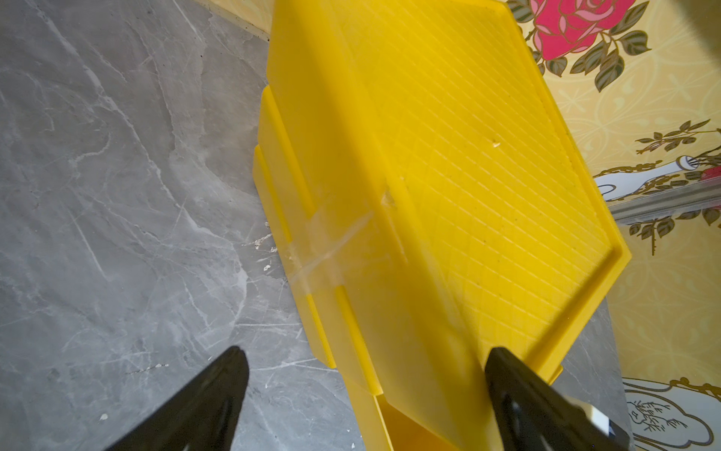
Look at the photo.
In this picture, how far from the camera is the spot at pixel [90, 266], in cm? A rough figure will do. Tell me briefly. Somewhere near 22 centimetres.
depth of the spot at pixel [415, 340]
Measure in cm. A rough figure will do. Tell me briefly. That's 10 centimetres.
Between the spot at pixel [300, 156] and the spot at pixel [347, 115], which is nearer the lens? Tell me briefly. The spot at pixel [347, 115] is in front.
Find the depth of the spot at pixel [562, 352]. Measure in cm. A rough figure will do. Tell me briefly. Somewhere near 12 centimetres.
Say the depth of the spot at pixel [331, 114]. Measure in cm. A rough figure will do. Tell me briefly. Depth: 11 centimetres.
